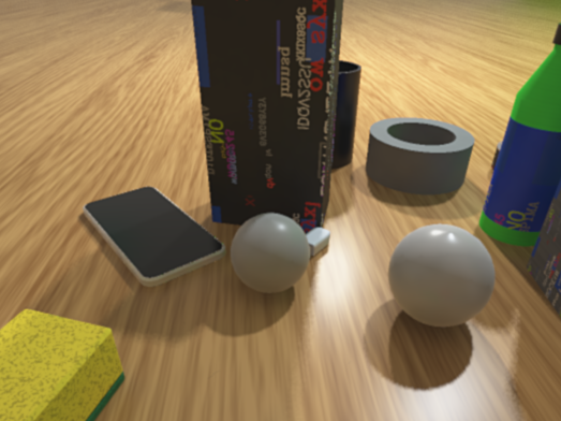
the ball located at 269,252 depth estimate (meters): 0.274
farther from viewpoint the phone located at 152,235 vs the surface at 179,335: phone located at 152,235
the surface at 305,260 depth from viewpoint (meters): 0.288
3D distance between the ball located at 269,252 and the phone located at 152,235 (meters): 0.131
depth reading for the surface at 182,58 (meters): 1.069
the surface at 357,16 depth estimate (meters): 2.042
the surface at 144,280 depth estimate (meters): 0.310
